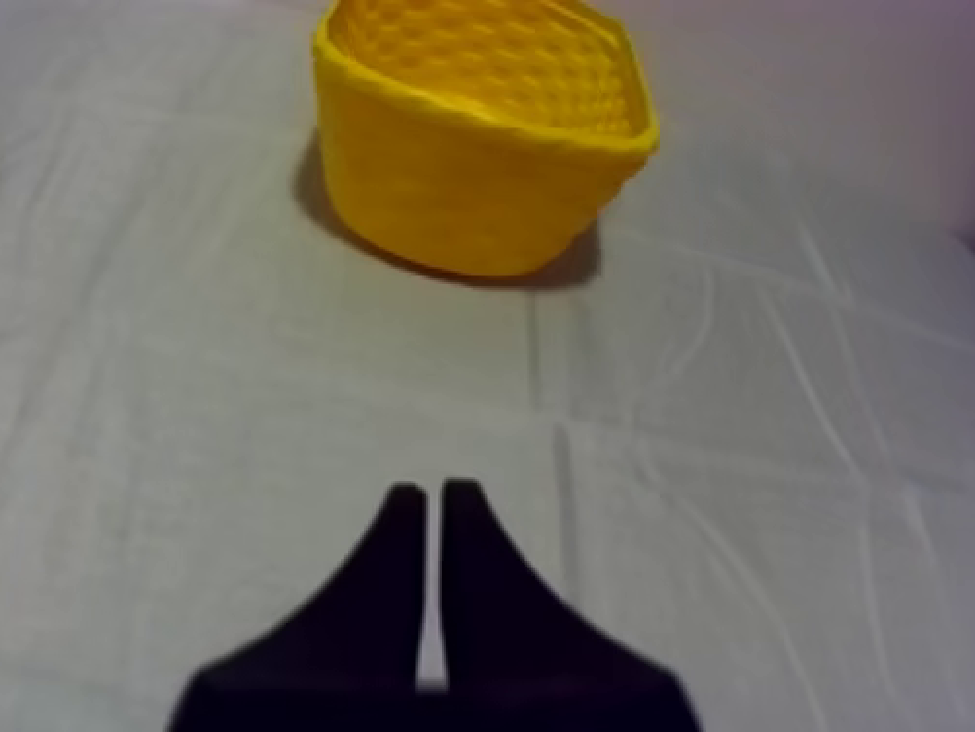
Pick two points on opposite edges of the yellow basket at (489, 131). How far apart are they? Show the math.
Real span ≈ 16.3 cm
Opposite edges: (322, 138), (656, 138)
Span in pixels = 656 - 322 = 334 px
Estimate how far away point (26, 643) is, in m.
0.219
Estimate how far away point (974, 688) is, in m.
0.318
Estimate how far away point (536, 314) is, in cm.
40.5
